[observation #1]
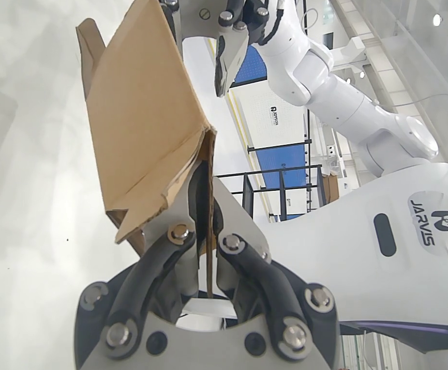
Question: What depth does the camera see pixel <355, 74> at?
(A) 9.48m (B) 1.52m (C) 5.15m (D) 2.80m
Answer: (C) 5.15m

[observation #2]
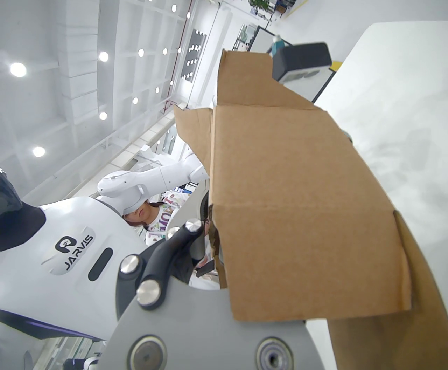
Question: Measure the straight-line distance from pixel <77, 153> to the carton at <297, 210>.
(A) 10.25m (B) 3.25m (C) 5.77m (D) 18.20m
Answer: (C) 5.77m

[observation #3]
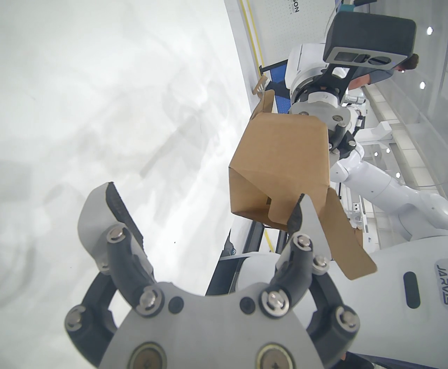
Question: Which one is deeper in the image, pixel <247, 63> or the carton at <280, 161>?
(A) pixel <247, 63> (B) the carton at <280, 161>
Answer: (A) pixel <247, 63>

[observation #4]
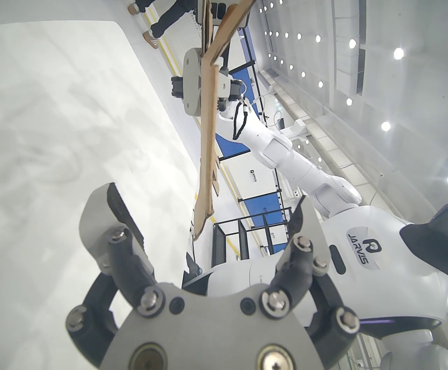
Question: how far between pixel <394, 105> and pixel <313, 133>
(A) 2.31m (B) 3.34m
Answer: (A) 2.31m

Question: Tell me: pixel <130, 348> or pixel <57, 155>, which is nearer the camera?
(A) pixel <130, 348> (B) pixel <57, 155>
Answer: (A) pixel <130, 348>

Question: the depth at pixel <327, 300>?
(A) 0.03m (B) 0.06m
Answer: (B) 0.06m

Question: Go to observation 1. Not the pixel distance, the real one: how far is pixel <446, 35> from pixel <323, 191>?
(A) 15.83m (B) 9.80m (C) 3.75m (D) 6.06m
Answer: (C) 3.75m

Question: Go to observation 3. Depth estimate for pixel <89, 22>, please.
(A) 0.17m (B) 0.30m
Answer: (A) 0.17m

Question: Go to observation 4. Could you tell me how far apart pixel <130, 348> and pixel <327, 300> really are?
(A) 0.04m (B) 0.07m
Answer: (B) 0.07m

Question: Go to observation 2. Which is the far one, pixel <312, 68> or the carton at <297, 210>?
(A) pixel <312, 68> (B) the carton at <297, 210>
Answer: (A) pixel <312, 68>

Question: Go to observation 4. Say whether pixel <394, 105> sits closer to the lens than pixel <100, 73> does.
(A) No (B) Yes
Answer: (A) No

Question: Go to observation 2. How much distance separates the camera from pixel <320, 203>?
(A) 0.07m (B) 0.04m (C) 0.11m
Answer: (A) 0.07m

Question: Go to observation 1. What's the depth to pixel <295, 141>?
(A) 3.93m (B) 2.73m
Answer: (A) 3.93m

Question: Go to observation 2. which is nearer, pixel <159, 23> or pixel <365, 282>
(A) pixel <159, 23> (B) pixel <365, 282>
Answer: (B) pixel <365, 282>

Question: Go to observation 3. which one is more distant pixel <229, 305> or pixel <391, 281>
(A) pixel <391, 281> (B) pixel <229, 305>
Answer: (A) pixel <391, 281>

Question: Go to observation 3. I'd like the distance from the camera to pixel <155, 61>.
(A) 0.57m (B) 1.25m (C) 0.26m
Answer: (C) 0.26m

